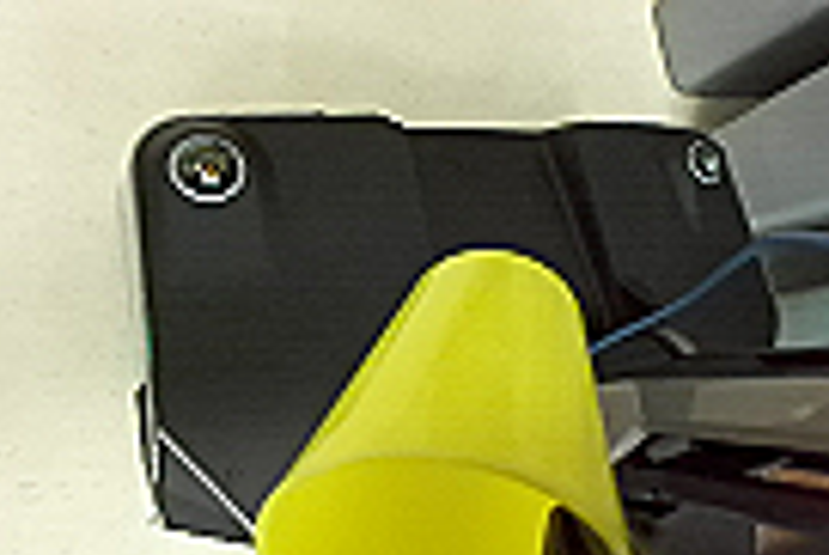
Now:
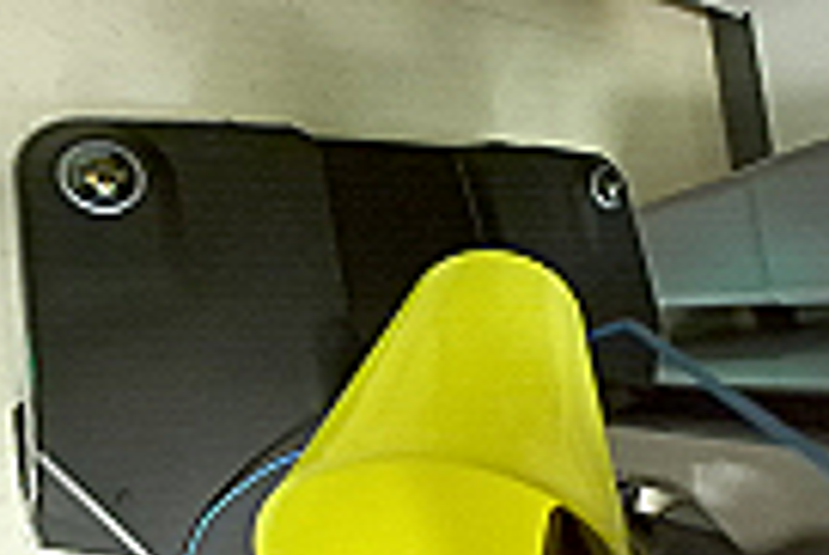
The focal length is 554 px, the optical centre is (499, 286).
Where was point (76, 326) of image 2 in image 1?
[186, 308]
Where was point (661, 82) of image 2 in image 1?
hidden
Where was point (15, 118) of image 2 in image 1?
[138, 136]
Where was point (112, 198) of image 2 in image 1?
[216, 186]
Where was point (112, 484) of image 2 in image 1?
[221, 461]
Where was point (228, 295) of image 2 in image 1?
[323, 278]
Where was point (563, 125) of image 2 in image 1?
[652, 111]
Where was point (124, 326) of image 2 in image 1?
[229, 308]
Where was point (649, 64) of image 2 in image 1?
hidden
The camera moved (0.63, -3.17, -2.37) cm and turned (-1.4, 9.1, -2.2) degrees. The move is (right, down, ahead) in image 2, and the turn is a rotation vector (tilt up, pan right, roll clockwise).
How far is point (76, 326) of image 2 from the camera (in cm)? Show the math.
Same point in image 1: (186, 308)
Lens distortion: small
Without the rotation = (186, 308) rotated by (1.4, -9.1, 2.2) degrees = (57, 281)
Parallax in y = 281 - 326 = -45 px
Pixels from centre = 281 - 286 = -5 px
Depth = (focal length × move down - pixels from centre × move ahead) / parallax = (554 × (-3.17) - (-5) × (-2.37)) / (-45) = (-1756.18 - 11.85) / (-45) = -1768.03 / (-45) = 39.3 cm
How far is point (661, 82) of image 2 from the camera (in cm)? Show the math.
Same point in image 1: hidden, so can't triangulate
Depth ≈ 132.1 cm
